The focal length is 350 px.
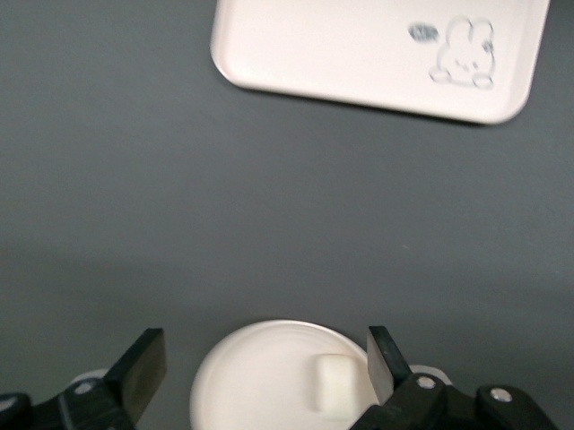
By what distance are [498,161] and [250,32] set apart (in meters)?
0.279

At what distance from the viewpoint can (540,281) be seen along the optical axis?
34.2cm

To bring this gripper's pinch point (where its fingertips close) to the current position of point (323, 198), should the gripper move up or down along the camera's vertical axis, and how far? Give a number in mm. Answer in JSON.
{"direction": "up", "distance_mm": 83}

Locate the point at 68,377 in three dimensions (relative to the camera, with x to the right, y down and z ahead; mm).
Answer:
(-257, 184, 399)

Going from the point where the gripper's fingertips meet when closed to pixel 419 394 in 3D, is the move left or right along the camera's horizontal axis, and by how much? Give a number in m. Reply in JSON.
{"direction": "right", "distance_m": 0.048}

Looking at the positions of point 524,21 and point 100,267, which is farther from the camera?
point 100,267

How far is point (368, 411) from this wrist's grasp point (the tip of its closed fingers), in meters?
0.084

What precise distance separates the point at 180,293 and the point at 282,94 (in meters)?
0.239

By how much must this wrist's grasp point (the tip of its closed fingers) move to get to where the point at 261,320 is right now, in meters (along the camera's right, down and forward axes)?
(-0.020, 0.047, 0.209)

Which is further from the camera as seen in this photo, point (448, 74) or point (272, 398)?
point (272, 398)

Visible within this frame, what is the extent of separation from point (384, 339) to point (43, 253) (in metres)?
0.409

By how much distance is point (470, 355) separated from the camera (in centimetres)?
35.3

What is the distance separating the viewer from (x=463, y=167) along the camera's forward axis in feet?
1.123

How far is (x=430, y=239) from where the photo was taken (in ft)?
1.149

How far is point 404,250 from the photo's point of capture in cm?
35.4

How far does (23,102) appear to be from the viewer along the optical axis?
1.258 ft

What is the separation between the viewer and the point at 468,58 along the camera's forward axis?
0.331 metres

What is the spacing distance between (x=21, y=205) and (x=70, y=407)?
387 millimetres

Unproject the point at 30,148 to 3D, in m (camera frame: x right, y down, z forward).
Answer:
(-0.290, -0.079, 0.386)

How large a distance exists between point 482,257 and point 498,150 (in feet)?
0.352

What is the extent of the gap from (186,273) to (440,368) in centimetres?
28.6

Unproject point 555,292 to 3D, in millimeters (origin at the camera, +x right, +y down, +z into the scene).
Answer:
(263, 73, 341)

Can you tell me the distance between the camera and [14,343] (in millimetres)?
403

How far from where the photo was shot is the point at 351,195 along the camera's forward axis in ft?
1.166
